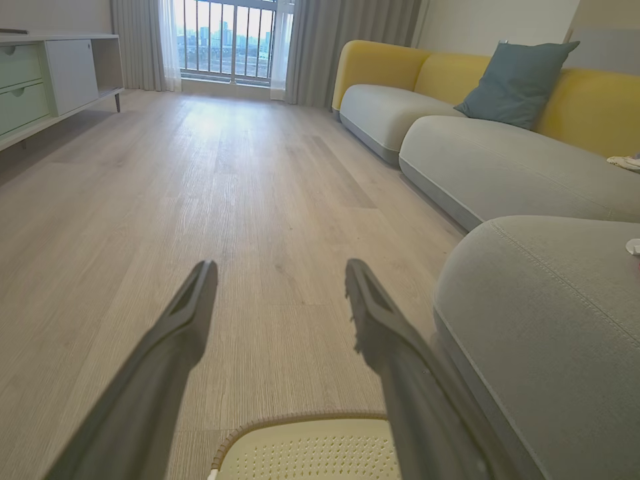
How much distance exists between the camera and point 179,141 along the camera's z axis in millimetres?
1810

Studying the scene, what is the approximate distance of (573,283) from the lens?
18.99 inches

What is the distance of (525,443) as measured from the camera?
498 mm

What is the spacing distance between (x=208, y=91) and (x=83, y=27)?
122.4 centimetres

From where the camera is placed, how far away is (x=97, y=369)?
23.52 inches

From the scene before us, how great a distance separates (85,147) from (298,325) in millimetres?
1528

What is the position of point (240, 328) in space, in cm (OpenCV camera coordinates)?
(-18.5, 20.4, 74.5)

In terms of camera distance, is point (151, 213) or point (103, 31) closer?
point (151, 213)

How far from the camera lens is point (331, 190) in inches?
60.17

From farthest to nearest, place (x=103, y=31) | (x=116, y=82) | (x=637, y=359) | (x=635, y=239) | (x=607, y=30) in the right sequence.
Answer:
(x=103, y=31), (x=116, y=82), (x=607, y=30), (x=635, y=239), (x=637, y=359)

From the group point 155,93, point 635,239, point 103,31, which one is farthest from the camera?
point 155,93

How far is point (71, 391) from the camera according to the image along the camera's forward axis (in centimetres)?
55.4

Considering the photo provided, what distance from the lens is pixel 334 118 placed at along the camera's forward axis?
3.008 meters

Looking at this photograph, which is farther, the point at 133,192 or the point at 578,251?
the point at 133,192

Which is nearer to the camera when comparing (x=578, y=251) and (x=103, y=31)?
(x=578, y=251)

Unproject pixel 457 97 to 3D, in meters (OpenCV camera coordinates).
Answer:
(0.893, -0.935, 2.175)

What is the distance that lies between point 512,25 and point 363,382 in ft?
8.466

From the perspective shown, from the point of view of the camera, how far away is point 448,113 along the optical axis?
183.5 cm

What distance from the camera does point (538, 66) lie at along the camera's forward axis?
5.192 ft

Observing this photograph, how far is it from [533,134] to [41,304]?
1817 mm

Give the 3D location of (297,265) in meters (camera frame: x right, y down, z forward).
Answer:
(-0.072, 0.076, 0.992)

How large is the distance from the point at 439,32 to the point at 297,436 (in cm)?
346.5

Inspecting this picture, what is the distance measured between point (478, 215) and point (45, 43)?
1.787 m
